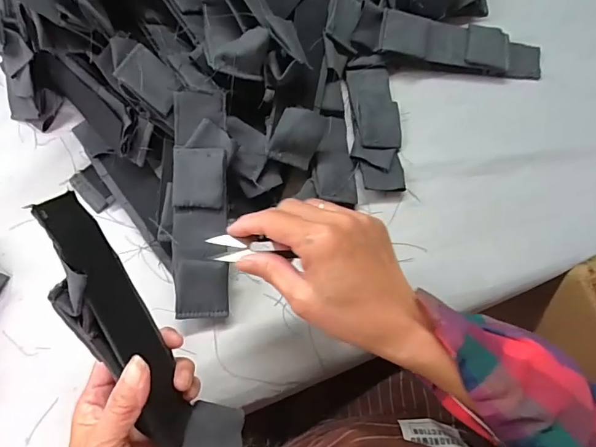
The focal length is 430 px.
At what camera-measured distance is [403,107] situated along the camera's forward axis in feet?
1.539

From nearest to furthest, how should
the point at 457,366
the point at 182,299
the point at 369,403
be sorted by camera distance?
the point at 457,366, the point at 182,299, the point at 369,403

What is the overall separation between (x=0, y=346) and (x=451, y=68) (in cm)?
53.5

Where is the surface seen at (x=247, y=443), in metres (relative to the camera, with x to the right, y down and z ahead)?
(-0.049, 0.212, 0.416)

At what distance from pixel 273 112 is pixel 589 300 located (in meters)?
0.348

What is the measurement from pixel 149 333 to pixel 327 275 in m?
0.137

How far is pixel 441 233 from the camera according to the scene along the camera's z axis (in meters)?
0.425

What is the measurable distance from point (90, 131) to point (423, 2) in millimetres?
373

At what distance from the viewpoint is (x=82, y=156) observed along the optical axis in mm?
431

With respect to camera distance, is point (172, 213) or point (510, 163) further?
point (510, 163)

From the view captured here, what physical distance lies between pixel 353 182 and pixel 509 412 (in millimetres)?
246

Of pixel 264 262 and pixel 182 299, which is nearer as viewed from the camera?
pixel 264 262

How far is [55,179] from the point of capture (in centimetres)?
43.2

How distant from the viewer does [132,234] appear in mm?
422

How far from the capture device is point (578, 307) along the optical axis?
1.363ft

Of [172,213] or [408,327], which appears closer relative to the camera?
[408,327]

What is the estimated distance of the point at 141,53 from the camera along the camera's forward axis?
37.4 centimetres

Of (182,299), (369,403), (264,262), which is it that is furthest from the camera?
(369,403)

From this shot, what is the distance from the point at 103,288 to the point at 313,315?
132 millimetres

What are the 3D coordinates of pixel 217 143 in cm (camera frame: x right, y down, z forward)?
(-7.3, -7.2, 38.6)

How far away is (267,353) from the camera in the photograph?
0.398 meters

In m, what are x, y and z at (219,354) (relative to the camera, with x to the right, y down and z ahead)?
(-0.071, 0.119, 0.391)

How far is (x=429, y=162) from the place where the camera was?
1.479ft
